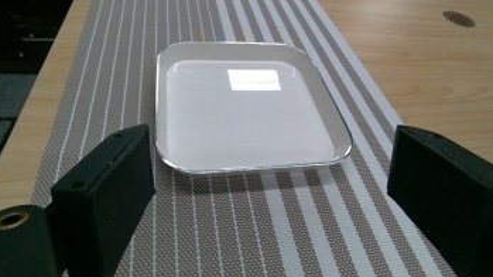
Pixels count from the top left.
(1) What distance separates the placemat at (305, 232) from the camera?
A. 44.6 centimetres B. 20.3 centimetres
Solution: B
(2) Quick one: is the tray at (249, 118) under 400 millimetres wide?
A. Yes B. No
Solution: A
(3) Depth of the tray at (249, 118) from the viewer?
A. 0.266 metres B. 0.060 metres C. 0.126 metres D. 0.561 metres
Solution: A
